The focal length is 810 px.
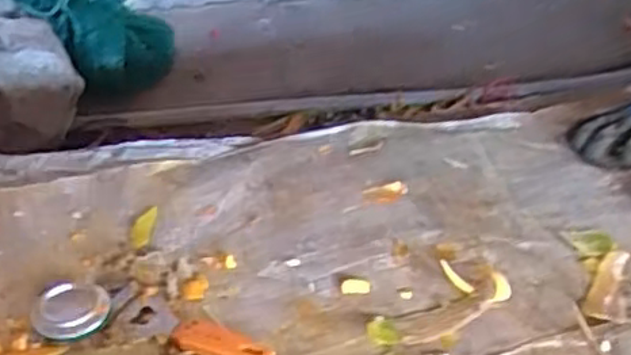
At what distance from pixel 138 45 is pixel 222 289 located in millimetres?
1058

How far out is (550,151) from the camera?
943 millimetres

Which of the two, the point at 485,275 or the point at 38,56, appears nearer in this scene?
the point at 485,275

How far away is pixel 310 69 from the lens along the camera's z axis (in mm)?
1694

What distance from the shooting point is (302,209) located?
80.7 cm

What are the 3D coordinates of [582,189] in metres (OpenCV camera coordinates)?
(0.280, 0.012, 0.883)

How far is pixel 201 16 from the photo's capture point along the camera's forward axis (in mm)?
1830

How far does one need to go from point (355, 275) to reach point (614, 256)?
0.815 feet

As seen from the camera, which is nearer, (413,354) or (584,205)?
(413,354)

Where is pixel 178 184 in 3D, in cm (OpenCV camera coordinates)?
(-14.0, 0.8, 82.3)

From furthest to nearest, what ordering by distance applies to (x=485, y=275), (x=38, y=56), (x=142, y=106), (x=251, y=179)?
(x=142, y=106)
(x=38, y=56)
(x=251, y=179)
(x=485, y=275)

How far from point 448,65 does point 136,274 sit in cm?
117.8

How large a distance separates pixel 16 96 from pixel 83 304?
2.572ft

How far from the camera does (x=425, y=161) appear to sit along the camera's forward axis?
35.52 inches

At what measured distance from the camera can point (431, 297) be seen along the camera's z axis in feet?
2.353

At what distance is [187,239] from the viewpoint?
0.753 metres

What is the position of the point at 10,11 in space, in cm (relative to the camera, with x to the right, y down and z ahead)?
(-53.5, -29.1, 139.0)

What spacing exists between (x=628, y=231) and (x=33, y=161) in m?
0.604

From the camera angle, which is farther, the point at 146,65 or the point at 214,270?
the point at 146,65

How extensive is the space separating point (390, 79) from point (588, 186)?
0.856m

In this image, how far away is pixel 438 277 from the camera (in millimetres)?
738

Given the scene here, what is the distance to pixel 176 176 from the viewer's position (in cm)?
83.3

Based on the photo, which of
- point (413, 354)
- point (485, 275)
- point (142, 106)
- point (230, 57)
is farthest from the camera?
point (230, 57)
